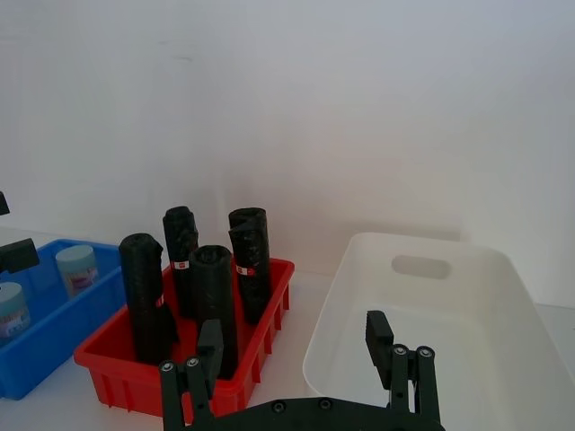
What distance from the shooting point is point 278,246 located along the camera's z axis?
0.63 m

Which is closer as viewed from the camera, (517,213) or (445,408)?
(445,408)

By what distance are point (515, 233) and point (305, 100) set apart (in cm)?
35.9

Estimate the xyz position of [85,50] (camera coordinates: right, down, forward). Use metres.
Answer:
(-0.335, -0.277, 0.587)

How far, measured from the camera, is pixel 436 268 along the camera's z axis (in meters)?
0.49

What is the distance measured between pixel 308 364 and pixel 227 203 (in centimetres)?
38.6

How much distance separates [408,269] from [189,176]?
39.5cm

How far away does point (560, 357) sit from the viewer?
28.4 cm

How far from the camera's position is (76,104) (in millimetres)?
632

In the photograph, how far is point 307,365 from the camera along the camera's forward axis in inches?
11.12

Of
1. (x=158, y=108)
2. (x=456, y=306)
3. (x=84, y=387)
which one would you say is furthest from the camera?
(x=158, y=108)

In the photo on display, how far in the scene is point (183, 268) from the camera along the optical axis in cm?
47.4

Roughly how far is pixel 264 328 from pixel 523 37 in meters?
0.46

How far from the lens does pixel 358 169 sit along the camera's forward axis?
53.6cm

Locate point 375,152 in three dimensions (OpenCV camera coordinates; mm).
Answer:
(131, -94, 519)

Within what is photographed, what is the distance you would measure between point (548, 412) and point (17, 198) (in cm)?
95.6

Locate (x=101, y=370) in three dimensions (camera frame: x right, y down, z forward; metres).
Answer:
(-0.179, 0.150, 0.341)

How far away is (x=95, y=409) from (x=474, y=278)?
1.576ft

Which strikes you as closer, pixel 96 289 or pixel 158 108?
pixel 96 289

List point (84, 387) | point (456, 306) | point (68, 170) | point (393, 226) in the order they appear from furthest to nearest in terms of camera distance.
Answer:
point (68, 170) → point (393, 226) → point (456, 306) → point (84, 387)

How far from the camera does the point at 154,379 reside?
32.7cm

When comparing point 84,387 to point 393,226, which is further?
point 393,226

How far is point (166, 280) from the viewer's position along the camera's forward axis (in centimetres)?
49.2
